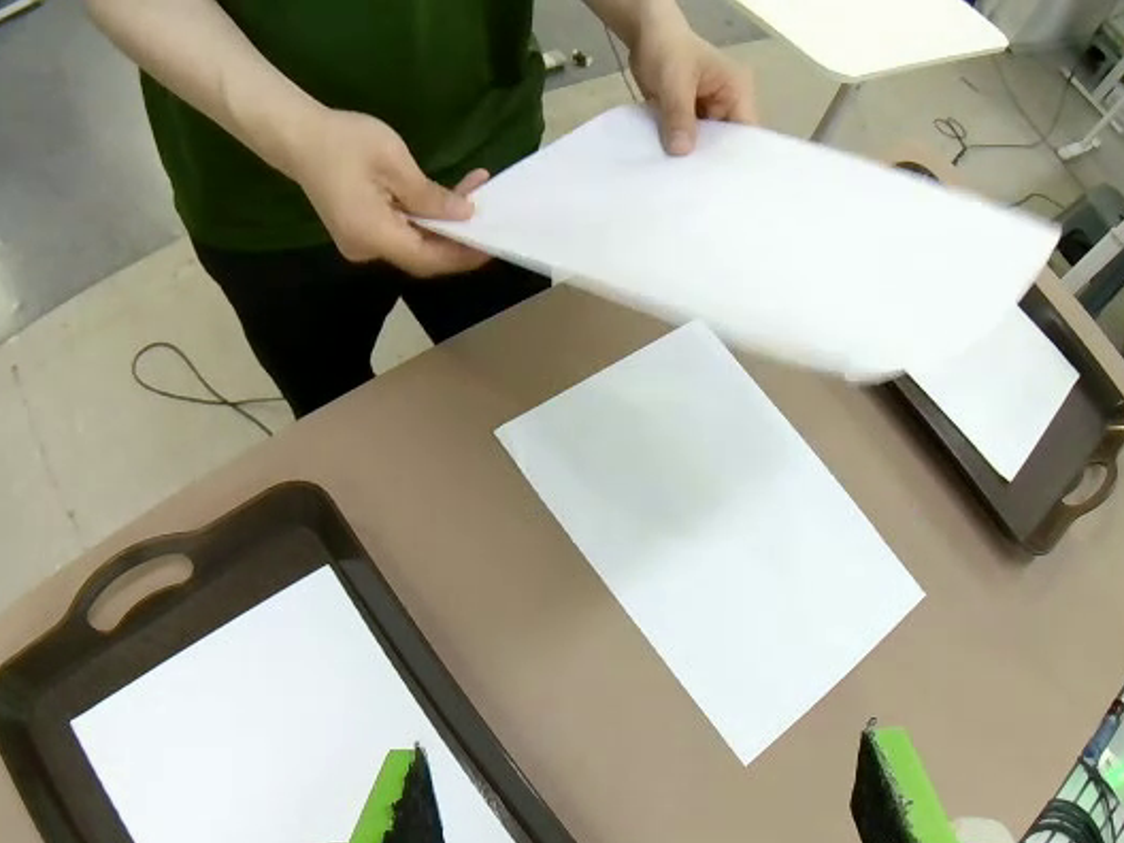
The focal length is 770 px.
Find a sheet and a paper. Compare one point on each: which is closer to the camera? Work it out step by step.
Sheet: at (1005, 386), depth ~ 68.3 cm
Paper: at (707, 518), depth ~ 56.5 cm
Comparison: 56.5 < 68.3
Closer to the camera: paper
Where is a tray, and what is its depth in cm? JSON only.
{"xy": [288, 531], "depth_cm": 48.5}
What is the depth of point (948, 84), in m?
2.483
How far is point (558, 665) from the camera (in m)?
0.503
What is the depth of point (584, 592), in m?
0.525
